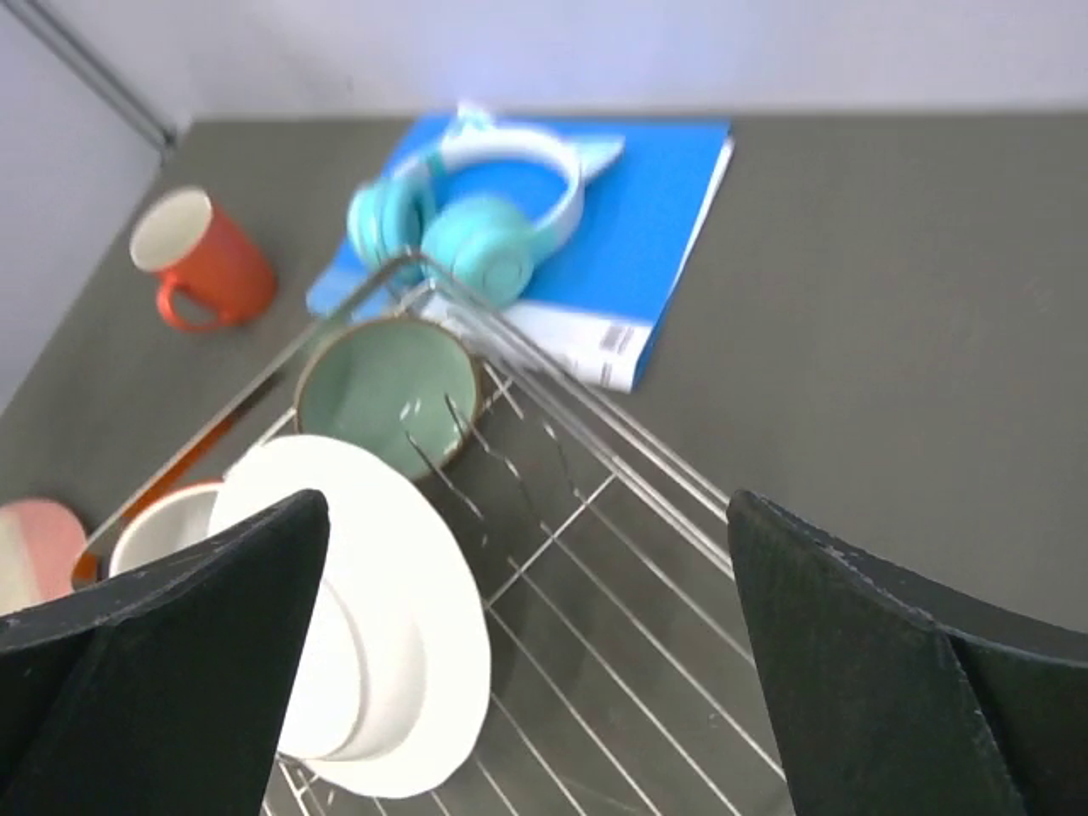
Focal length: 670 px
Would a block dropped immediately to the image-left of the cup crowd the space between the cup and the blue book? -> No
If a flashlight at the blue book were aimed straight at the cup, which way across the photo would its beam point, left or right? -> Left
